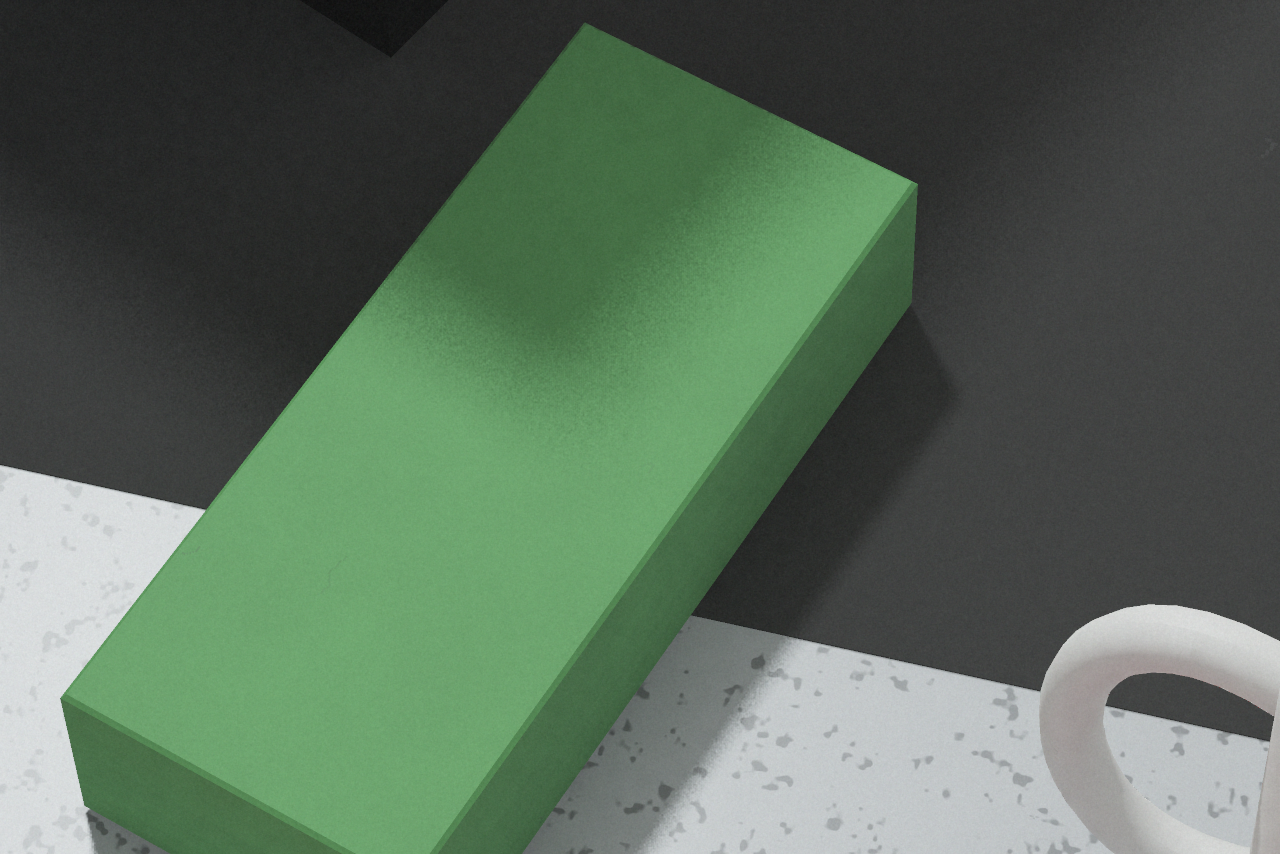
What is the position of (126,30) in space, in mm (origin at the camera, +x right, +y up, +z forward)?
(-93, 72, 913)

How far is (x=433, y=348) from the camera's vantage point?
0.830 meters

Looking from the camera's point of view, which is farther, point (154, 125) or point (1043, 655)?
point (154, 125)

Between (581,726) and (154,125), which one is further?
(154,125)

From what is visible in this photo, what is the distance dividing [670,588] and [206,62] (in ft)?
0.489

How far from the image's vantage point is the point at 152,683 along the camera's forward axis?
2.611ft

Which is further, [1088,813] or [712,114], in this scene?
[712,114]

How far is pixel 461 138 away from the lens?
0.899 metres

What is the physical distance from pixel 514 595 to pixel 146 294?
0.114 m

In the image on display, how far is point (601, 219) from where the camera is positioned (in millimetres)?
843

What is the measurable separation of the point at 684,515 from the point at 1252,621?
10.1cm

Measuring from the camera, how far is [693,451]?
818 mm

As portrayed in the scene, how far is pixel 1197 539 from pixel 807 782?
0.081 m

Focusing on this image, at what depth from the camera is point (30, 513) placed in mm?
858

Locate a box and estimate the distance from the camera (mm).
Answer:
(502, 480), 815 mm

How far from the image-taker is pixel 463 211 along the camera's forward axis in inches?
33.24

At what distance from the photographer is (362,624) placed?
2.629 ft

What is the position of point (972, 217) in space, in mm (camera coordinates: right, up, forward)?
(59, 37, 888)
